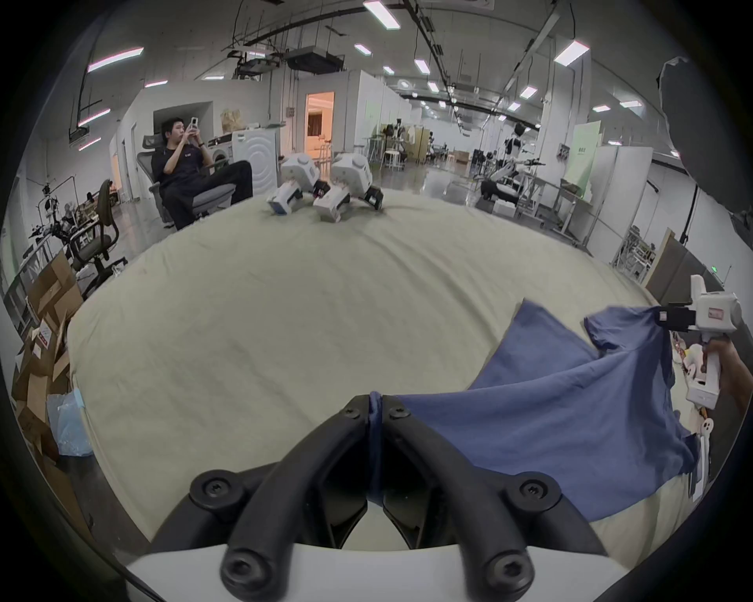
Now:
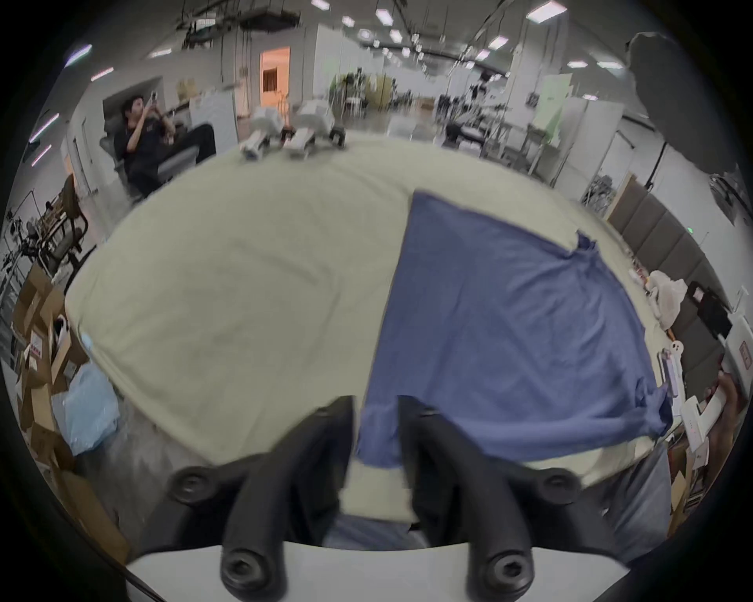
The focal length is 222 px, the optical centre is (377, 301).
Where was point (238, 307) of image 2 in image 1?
[231, 442]
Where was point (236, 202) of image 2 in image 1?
[249, 275]
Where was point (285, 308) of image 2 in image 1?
hidden
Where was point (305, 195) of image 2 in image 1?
[329, 280]
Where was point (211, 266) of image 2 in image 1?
[206, 369]
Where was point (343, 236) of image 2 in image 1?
[368, 359]
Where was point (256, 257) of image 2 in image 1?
[258, 373]
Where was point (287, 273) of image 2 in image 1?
[292, 410]
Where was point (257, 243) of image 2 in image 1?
[261, 350]
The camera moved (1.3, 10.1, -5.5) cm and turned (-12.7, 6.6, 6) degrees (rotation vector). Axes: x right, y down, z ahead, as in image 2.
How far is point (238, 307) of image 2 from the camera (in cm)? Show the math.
In image 1: (231, 442)
Lens distortion: too large to triangulate
Depth by eye ~ 21.1 cm
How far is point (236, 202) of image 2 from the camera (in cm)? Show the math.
In image 1: (249, 275)
Lens distortion: too large to triangulate
Depth by eye ~ 34.4 cm
